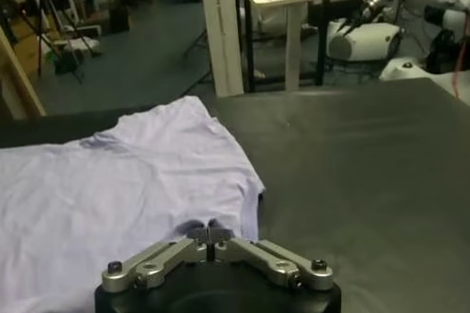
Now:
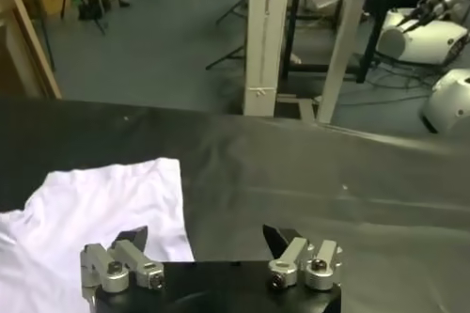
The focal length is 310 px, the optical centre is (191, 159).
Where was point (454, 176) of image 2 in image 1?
[360, 105]
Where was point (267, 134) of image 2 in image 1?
[230, 105]
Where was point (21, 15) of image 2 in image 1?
[15, 68]
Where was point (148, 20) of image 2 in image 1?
[121, 64]
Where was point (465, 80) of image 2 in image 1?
[403, 65]
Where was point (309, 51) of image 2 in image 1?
[270, 65]
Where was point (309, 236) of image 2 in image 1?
[266, 153]
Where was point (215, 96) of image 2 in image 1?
hidden
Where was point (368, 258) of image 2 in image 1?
[305, 157]
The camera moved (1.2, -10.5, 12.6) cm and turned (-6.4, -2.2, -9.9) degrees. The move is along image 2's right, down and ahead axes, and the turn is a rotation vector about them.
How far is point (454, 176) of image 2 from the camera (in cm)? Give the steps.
Same point in image 1: (360, 105)
Lens distortion: small
Corrected for the turn = (360, 105) rotated by (6.4, 2.2, 9.9) degrees = (390, 100)
Parallax in y = 100 - 176 = -76 px
Pixels from centre = 100 - 159 = -59 px
Depth = (focal length · move down - pixels from centre · move ahead) / parallax = (310 · (-10.5) - (-59) · 12.6) / (-76) = (-3255 - (-743.4)) / (-76) = -2511.6 / (-76) = 33.0 cm
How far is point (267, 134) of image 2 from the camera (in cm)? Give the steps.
Same point in image 1: (230, 105)
Lens distortion: small
Corrected for the turn = (230, 105) rotated by (6.4, 2.2, 9.9) degrees = (255, 77)
Parallax in y = 77 - 134 = -57 px
Pixels from centre = 77 - 159 = -82 px
Depth = (focal length · move down - pixels from centre · move ahead) / parallax = (310 · (-10.5) - (-82) · 12.6) / (-57) = (-3255 - (-1033.2)) / (-57) = -2221.8 / (-57) = 39.0 cm
